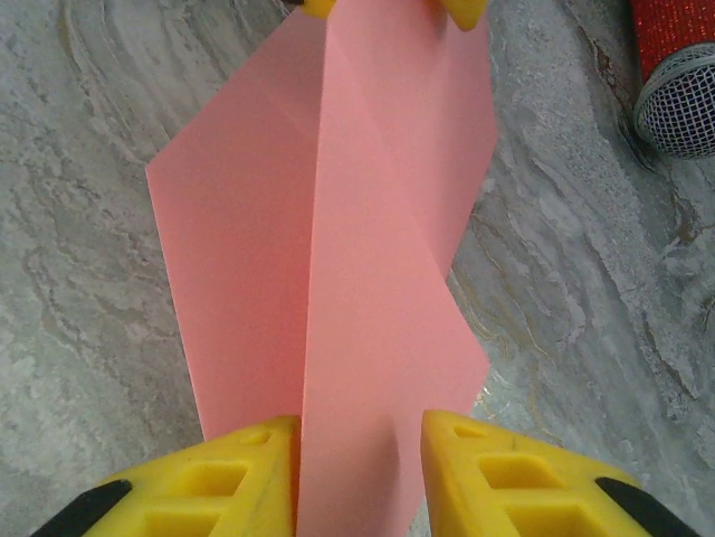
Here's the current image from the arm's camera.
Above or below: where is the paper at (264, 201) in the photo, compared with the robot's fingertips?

above

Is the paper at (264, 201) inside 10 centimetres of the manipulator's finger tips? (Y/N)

Y

